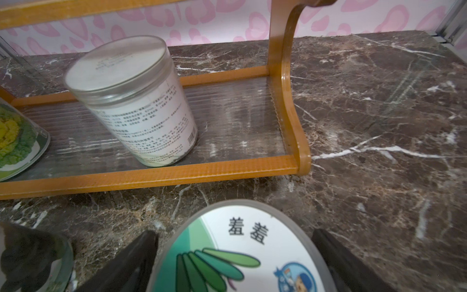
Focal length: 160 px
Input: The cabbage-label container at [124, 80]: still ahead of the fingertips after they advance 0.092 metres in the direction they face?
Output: No
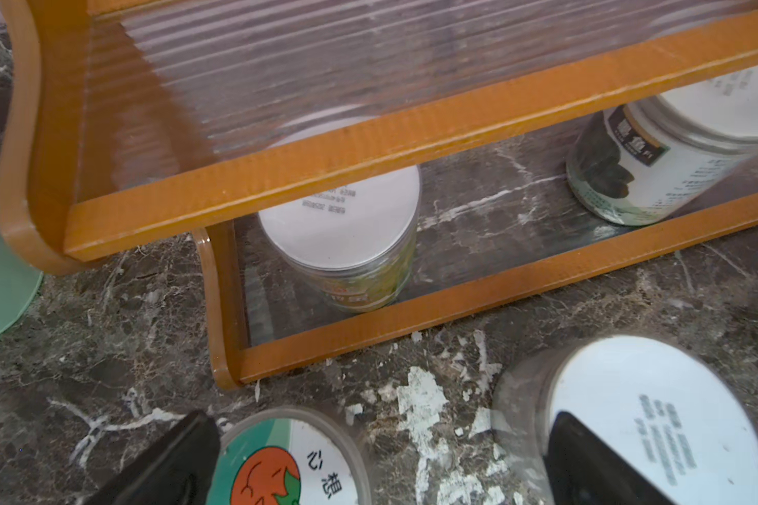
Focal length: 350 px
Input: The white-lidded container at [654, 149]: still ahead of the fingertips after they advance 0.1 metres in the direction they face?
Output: Yes
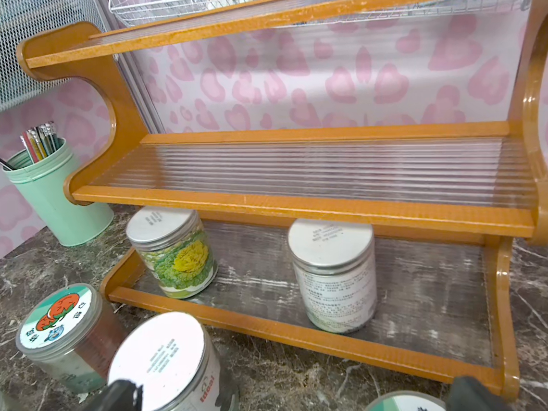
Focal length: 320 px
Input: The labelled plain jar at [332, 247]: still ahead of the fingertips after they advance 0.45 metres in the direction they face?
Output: No
